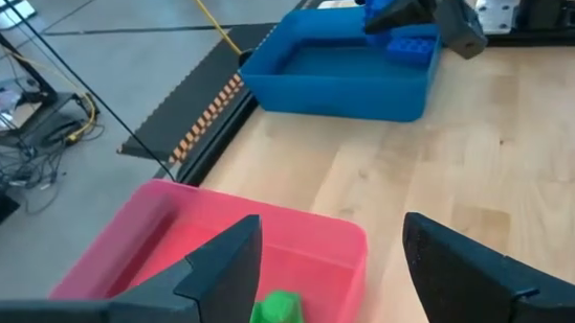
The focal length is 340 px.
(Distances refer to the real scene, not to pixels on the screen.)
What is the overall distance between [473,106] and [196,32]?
3026 mm

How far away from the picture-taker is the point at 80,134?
2334 mm

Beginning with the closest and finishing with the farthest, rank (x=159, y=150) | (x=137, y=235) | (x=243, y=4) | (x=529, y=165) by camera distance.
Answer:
(x=529, y=165)
(x=137, y=235)
(x=159, y=150)
(x=243, y=4)

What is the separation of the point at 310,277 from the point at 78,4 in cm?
515.0

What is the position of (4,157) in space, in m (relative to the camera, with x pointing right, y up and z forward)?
(-1.804, 0.024, 2.225)

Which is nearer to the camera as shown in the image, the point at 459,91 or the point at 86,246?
the point at 459,91

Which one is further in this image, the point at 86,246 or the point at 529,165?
the point at 86,246

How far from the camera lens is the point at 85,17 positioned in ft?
13.73

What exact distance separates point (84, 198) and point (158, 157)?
442 mm

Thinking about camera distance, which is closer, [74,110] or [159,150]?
[159,150]

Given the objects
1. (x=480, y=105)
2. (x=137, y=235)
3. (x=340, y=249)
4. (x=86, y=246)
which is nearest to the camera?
(x=340, y=249)

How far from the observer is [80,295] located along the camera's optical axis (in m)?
0.32

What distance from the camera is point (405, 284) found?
286mm

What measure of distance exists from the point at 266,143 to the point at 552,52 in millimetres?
396

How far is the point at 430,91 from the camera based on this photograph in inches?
17.61

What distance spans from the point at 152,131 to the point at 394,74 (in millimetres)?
1927

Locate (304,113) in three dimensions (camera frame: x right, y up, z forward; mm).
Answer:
(25, 68, 486)

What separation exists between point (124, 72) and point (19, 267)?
5.762ft

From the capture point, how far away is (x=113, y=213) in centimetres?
170.2

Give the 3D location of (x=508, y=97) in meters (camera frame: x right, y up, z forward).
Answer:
(0.268, 0.077, 0.401)

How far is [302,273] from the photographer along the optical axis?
0.32m

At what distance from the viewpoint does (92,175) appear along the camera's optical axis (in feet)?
6.51

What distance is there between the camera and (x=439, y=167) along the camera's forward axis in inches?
14.18
